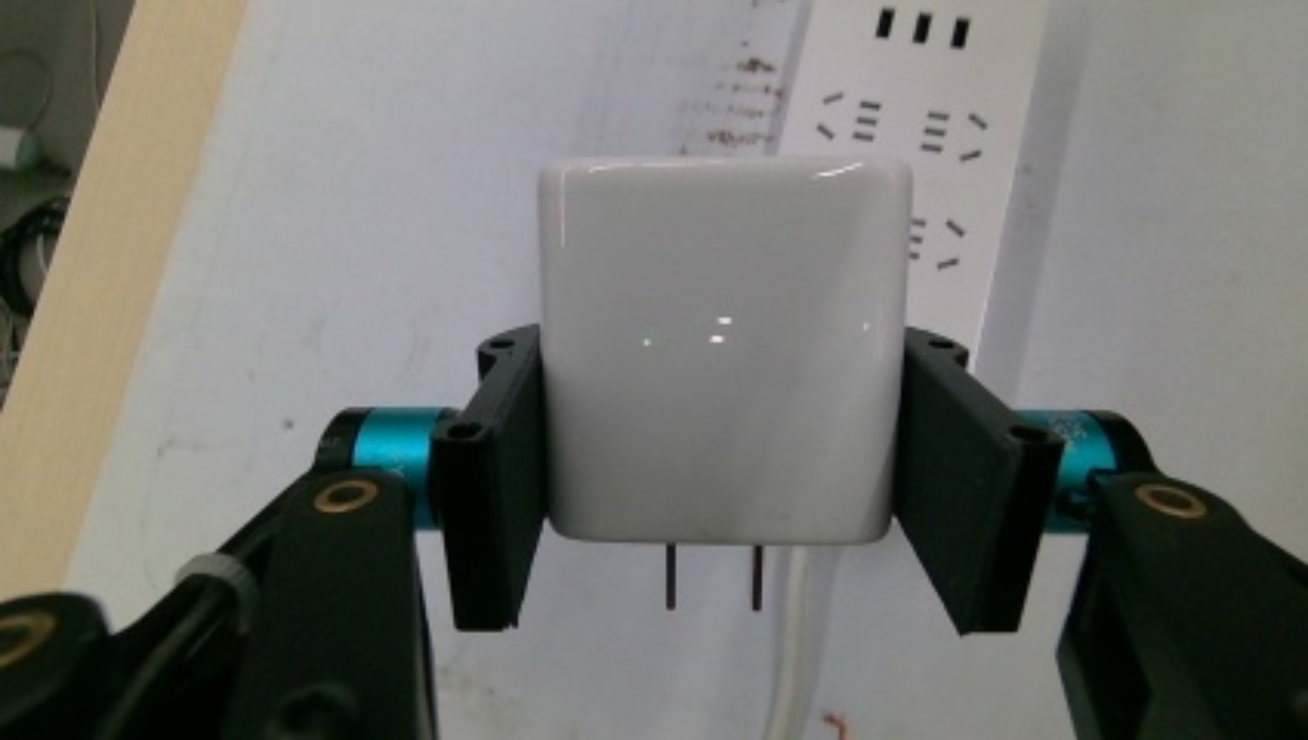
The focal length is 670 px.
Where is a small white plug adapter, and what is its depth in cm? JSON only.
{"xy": [723, 263], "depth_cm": 8.8}
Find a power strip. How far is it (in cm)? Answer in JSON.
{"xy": [914, 72], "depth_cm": 25.8}
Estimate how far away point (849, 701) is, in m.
0.253
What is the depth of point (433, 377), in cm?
29.9
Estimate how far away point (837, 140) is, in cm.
25.9
